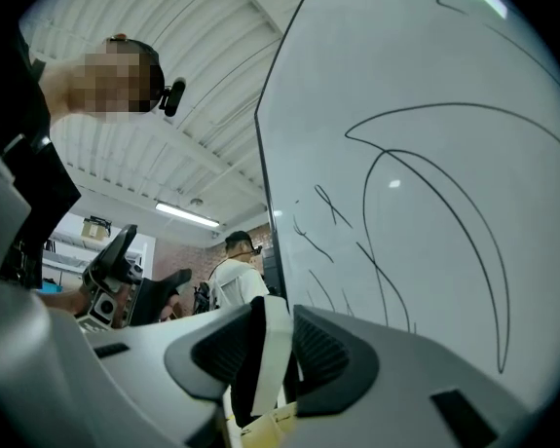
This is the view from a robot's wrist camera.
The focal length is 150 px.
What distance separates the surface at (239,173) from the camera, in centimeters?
About 222.6 cm from the camera.

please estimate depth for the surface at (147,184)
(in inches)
It's about 75.6 in away.

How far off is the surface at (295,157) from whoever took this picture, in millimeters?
194 mm.

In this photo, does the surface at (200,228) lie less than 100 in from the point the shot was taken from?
No

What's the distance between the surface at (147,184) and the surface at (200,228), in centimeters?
approx 182.6 cm

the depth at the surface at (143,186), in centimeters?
Looks like 192.6 cm.

